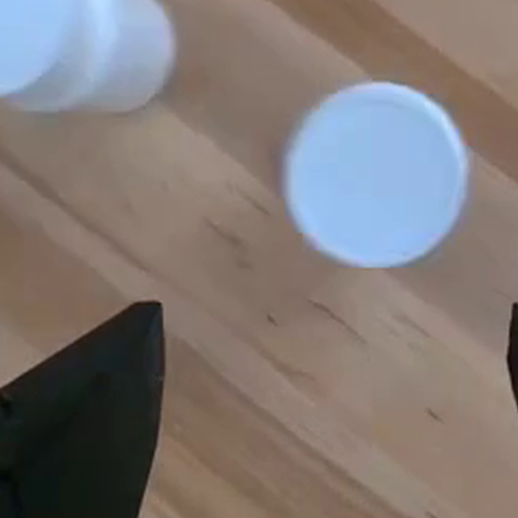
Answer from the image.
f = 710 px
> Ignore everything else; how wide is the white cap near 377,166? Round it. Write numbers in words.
three centimetres
